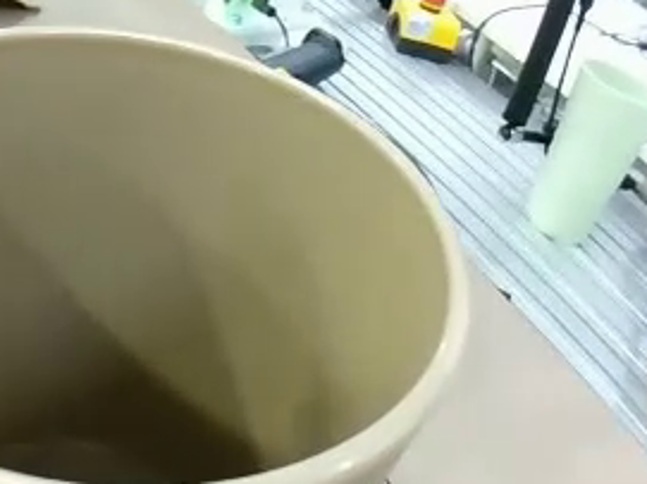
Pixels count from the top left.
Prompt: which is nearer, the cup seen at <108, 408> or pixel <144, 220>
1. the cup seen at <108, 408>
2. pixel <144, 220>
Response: 2. pixel <144, 220>

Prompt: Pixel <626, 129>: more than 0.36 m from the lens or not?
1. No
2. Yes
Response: 2. Yes

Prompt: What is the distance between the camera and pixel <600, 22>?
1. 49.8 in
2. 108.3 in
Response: 1. 49.8 in

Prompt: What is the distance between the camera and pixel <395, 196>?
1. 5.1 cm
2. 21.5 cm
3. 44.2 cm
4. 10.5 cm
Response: 4. 10.5 cm

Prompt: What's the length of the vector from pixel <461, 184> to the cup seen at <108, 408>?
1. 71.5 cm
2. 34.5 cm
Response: 1. 71.5 cm

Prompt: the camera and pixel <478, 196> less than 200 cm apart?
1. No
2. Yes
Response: 2. Yes

